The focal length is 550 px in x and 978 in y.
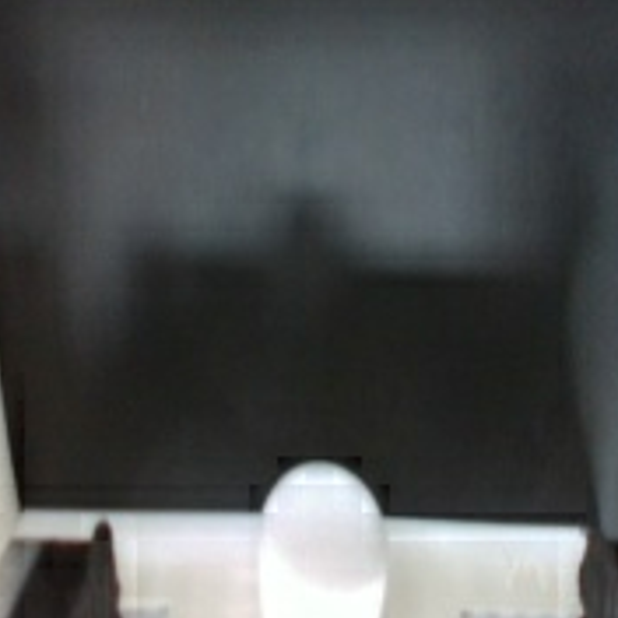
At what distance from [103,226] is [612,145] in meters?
0.081

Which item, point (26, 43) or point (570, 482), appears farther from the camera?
point (570, 482)

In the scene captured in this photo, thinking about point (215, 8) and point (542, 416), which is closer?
point (215, 8)

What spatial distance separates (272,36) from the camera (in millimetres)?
81

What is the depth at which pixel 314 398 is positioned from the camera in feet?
0.325

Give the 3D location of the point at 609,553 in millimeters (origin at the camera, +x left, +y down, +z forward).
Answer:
(-42, 19, 79)

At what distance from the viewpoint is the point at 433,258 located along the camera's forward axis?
0.091 m

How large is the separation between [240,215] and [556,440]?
0.062m

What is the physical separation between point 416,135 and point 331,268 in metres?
0.018

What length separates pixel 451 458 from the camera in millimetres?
103

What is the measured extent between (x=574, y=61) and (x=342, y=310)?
4.1 cm

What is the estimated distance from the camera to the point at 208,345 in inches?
3.79

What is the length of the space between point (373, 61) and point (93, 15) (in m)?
0.041

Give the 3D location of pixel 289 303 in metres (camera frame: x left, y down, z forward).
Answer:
(0.003, -0.001, 0.094)

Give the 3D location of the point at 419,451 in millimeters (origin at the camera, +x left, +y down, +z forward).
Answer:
(-20, 15, 102)

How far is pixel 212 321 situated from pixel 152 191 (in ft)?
0.052

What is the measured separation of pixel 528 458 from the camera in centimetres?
10.3

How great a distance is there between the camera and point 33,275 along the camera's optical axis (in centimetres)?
9.2

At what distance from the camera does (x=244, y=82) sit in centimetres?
8.3

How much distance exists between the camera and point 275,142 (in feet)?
0.282
